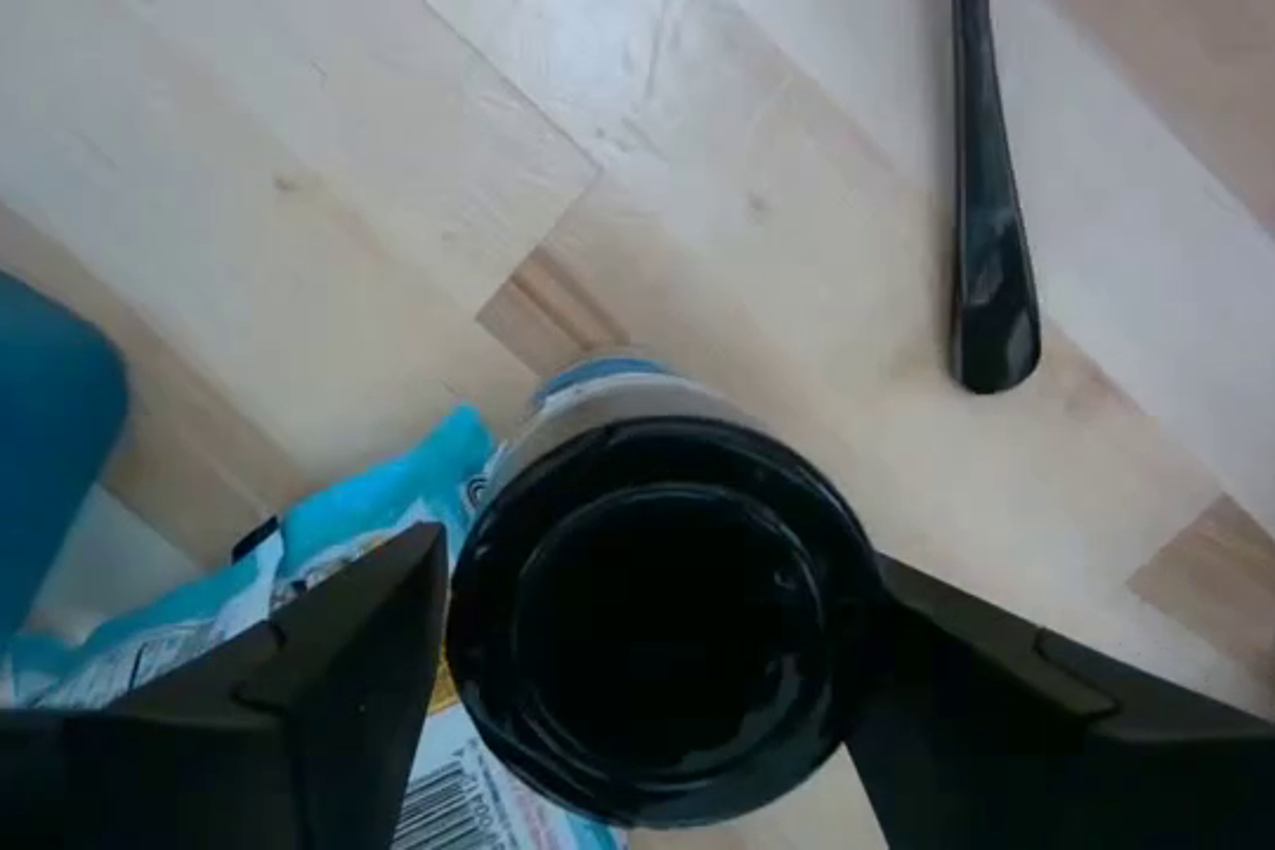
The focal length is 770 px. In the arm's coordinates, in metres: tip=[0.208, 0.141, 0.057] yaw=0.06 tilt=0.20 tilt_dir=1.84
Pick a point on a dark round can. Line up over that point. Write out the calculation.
Dark round can: at (662, 619)
Where the gripper would land: (630, 558)
Offset right in the image ≈ 0.002 m
Offset up in the image ≈ 0.005 m (measured parallel to the ground, though from here the point appears below the landing spot)
Image right, in the arm's axes = (cos(yaw), sin(yaw)) = (cos(0.06), sin(0.06)) = (0.998, 0.060)
Image up, in the arm's axes = (-sin(yaw), cos(yaw)) = (-0.060, 0.998)
Move = offset right × image right + offset up × image up = 0.002 × (0.998, 0.060) + 0.005 × (-0.060, 0.998) = (0.002, 0.005) m
Target = tip + move = (0.208, 0.141) + (0.002, 0.005) = (0.210, 0.146) m
Length of the move = √(0.002² + 0.005²) = 0.005 m
Lined up before moving (within 0.02 m)? 0.005 < 0.02, so yes
